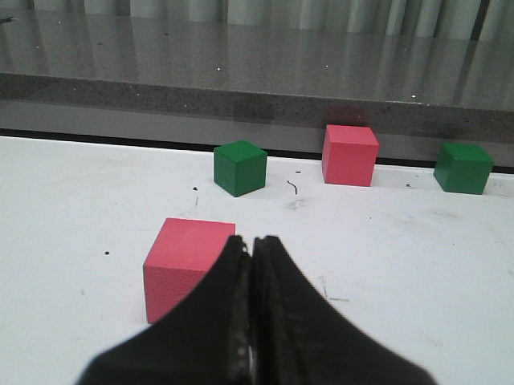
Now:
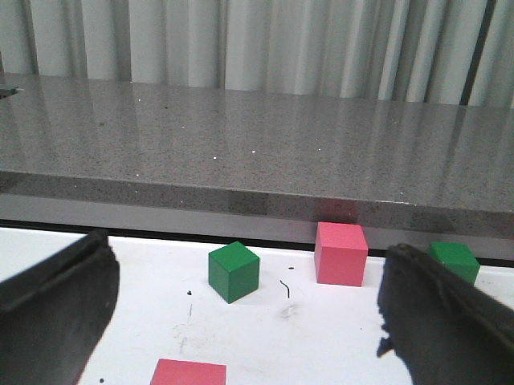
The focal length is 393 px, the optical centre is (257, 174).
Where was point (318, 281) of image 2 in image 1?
[326, 181]
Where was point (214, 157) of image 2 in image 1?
[218, 69]
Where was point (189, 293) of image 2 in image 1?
[194, 188]
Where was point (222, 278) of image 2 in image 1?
[228, 172]
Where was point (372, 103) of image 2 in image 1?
[380, 37]
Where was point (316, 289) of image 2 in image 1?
[324, 188]
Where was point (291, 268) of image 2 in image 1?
[298, 172]
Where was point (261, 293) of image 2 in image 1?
[268, 191]
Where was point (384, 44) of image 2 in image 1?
out of view
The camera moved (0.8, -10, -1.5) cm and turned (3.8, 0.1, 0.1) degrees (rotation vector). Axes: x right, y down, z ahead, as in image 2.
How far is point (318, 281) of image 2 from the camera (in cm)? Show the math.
In image 1: (326, 181)
Lens distortion: small
With the camera's turn undone = (326, 181) rotated by (-3.8, -0.1, -0.1) degrees = (326, 207)
Shift in y = 207 - 281 = -74 px
Pixels from centre = 207 - 174 = 33 px
Depth = (focal length * move down - pixels from centre * move ahead) / shift = (393 * (-10) - 33 * (-1.5)) / (-74) = (-3930 - (-49.5)) / (-74) = -3880.5 / (-74) = 52.4 cm
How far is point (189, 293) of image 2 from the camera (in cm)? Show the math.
In image 1: (194, 188)
Lens distortion: small
With the camera's turn undone = (194, 188) rotated by (-3.8, -0.1, -0.1) degrees = (193, 214)
Shift in y = 214 - 293 = -79 px
Pixels from centre = 214 - 174 = 40 px
Depth = (focal length * move down - pixels from centre * move ahead) / shift = (393 * (-10) - 40 * (-1.5)) / (-79) = (-3930 - (-60)) / (-79) = -3870 / (-79) = 49.0 cm
